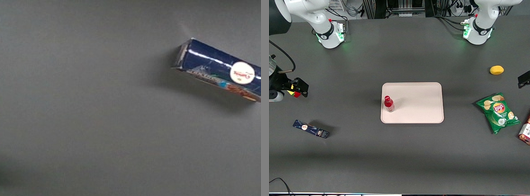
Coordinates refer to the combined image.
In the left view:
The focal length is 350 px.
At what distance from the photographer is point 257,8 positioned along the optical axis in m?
0.562

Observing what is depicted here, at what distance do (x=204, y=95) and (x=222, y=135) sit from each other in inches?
2.90

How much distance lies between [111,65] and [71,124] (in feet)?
0.389

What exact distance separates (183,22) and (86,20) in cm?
16.0

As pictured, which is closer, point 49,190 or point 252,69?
point 252,69

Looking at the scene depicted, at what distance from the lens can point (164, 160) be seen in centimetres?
58.4

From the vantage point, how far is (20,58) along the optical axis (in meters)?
0.578

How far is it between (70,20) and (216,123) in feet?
0.970

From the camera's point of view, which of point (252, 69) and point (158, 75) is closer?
point (252, 69)

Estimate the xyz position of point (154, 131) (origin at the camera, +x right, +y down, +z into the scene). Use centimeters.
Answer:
(4.0, 5.6, 58.1)

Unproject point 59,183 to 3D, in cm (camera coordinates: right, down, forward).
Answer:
(-11.7, 14.3, 59.2)

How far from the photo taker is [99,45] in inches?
22.57

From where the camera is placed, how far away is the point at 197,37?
568 millimetres

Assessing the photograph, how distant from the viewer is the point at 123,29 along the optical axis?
570 mm

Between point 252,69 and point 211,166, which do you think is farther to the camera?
point 211,166

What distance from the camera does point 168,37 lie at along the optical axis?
22.42 inches

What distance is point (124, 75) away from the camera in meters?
0.576

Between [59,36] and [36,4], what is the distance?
0.065 meters

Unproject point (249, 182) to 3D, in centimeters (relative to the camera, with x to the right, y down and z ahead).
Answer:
(20.3, 14.3, 58.3)

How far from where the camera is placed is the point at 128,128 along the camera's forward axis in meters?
0.582

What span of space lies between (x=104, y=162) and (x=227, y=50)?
279mm
